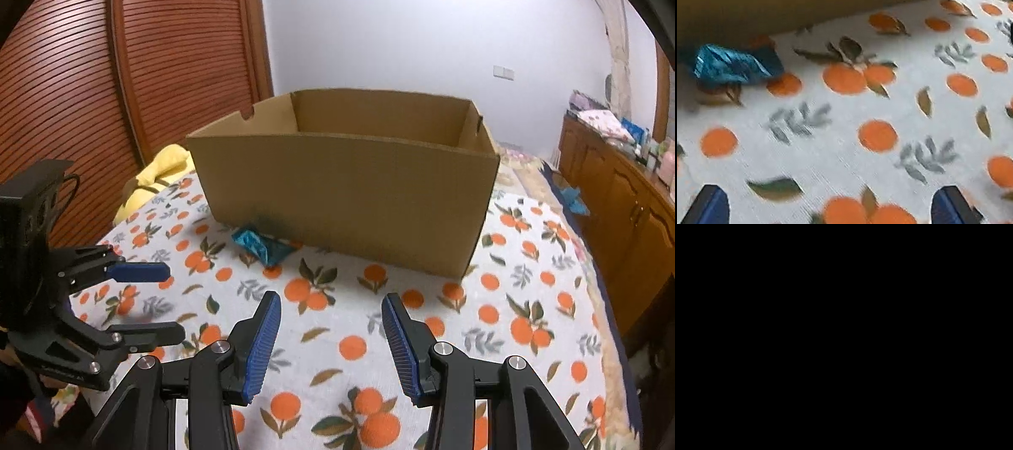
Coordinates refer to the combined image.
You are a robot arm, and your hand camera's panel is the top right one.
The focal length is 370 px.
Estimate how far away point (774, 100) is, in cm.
20.1
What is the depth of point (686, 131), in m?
0.180
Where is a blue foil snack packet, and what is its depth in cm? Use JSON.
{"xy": [730, 63], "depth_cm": 19.5}
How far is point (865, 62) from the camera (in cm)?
23.1
